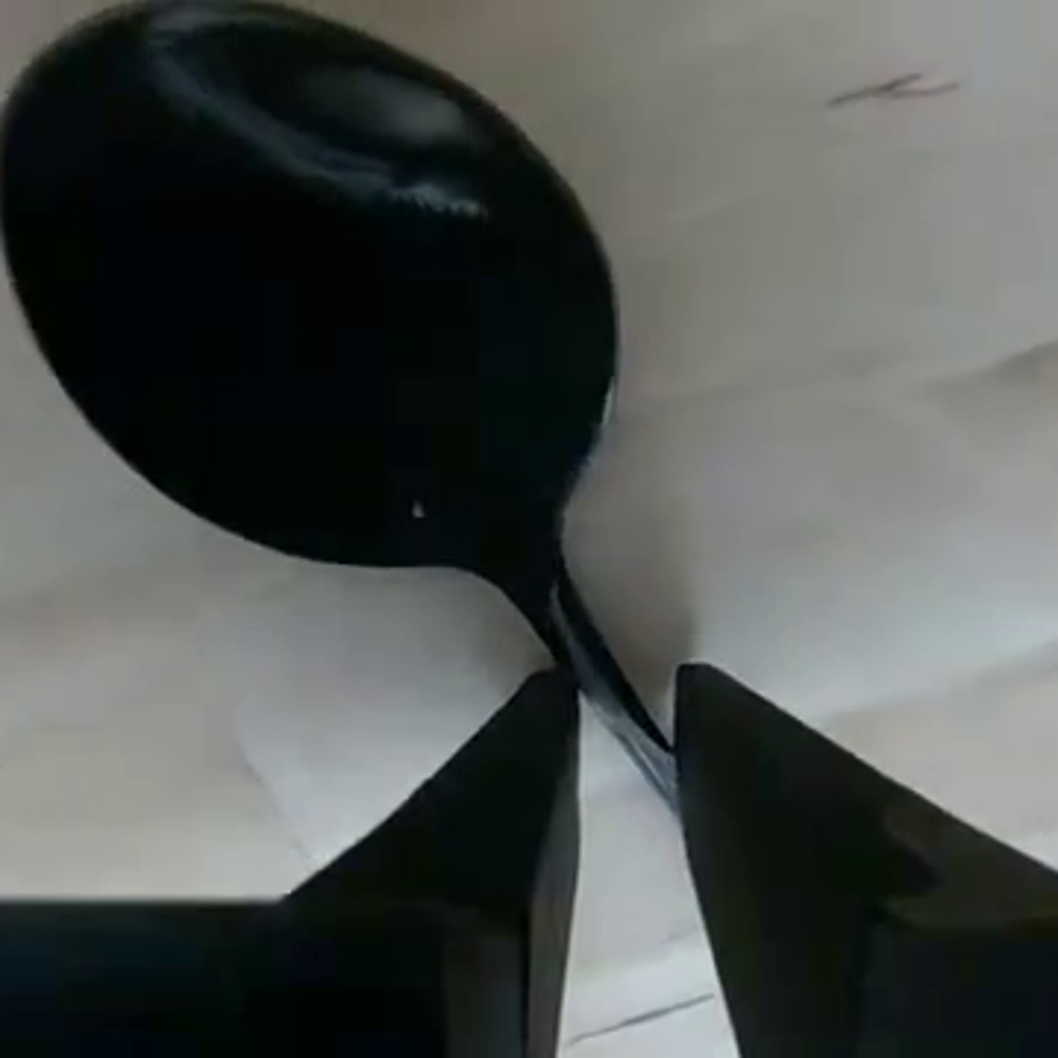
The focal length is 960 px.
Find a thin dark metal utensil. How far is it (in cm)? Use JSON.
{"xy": [312, 274], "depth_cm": 7.5}
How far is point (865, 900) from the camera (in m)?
0.059
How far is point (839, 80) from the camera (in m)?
0.073
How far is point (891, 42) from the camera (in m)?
0.072
